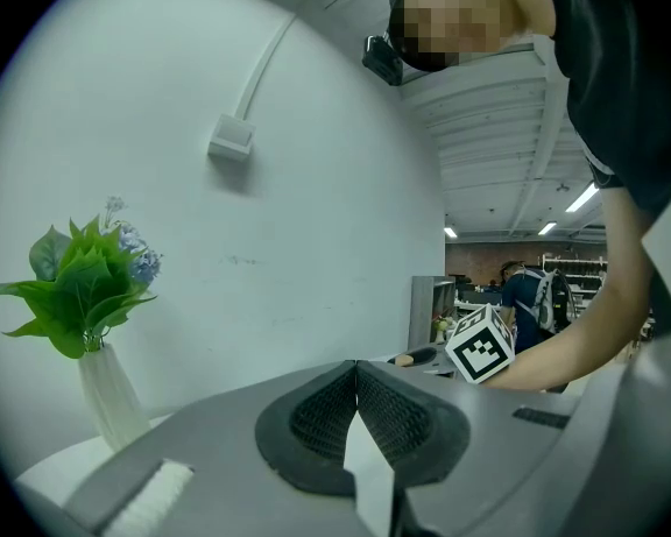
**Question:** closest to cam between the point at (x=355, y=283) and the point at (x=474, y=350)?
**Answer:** the point at (x=474, y=350)

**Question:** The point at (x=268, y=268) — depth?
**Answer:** 0.419 m

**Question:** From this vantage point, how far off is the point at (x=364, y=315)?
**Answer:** 0.689 m

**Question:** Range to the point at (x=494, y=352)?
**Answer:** 0.147 m

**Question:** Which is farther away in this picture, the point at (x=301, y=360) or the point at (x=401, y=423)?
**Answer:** the point at (x=301, y=360)

